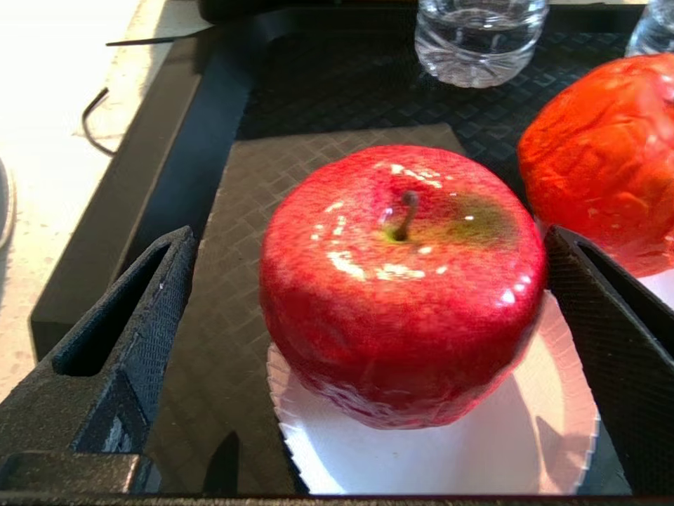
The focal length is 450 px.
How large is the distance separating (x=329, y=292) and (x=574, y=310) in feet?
0.184

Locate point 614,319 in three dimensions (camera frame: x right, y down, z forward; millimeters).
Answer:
(54, 13, 87)

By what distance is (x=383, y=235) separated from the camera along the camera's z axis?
10.6cm

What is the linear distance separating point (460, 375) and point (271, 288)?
4.8 centimetres

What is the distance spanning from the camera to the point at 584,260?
0.101 m

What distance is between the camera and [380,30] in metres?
0.305

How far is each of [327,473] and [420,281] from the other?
7.5cm

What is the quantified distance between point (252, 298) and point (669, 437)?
0.492 feet

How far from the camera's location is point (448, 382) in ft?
0.326

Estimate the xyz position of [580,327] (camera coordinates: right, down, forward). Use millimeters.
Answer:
(54, 16, 100)

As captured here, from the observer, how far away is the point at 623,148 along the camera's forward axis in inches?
5.53

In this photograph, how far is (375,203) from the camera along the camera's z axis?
11.2cm

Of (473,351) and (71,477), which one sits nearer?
(71,477)

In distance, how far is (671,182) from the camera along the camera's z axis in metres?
0.136

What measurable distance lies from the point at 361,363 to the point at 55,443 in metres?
0.058

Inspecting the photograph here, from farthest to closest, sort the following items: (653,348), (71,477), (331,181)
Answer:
1. (331,181)
2. (653,348)
3. (71,477)

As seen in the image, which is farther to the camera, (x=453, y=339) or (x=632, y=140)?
(x=632, y=140)

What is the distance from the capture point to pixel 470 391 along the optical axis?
104mm

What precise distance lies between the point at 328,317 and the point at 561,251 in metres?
0.059

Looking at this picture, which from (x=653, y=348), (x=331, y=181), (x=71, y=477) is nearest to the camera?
(x=71, y=477)

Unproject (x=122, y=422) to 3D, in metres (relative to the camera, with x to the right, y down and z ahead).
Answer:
(-0.036, 0.028, 0.074)

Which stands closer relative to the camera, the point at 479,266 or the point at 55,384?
the point at 55,384

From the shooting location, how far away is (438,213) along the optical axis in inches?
4.36
